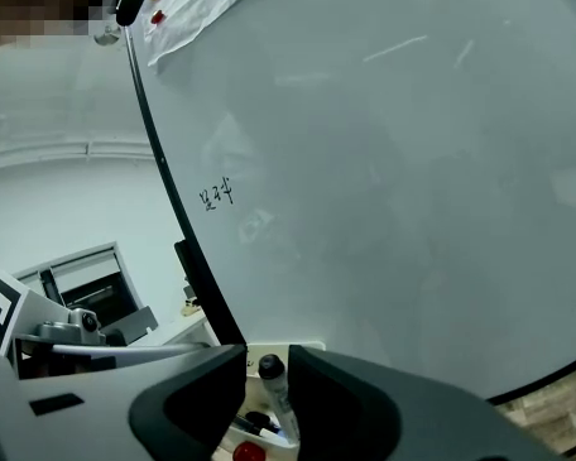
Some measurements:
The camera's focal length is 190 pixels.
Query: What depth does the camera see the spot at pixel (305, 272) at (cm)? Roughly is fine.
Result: From where the picture was taken, the spot at pixel (305, 272) is about 18 centimeters away.
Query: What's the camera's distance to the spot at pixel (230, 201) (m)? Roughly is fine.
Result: The range from the camera to the spot at pixel (230, 201) is 0.20 meters.
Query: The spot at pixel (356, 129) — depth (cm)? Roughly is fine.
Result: From the viewpoint of this photo, the spot at pixel (356, 129) is 14 centimeters away.
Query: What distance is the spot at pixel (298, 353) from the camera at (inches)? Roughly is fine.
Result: The spot at pixel (298, 353) lies at roughly 3 inches from the camera.
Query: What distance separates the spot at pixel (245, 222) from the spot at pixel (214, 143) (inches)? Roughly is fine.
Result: The distance separating the spot at pixel (245, 222) and the spot at pixel (214, 143) is roughly 4 inches.
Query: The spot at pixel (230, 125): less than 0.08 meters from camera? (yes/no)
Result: No.
